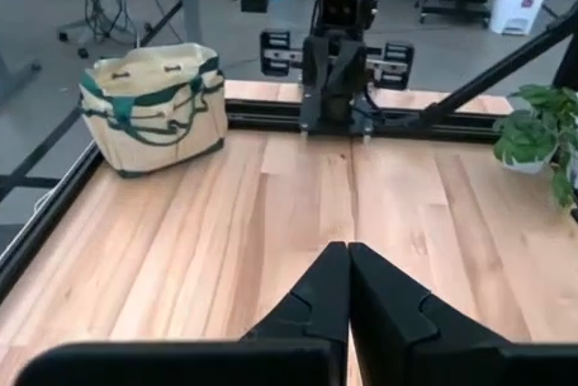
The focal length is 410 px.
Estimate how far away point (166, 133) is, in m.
0.56
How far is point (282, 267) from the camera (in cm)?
49.6
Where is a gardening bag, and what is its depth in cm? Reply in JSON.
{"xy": [151, 104], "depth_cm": 52.7}
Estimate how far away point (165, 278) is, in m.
0.47
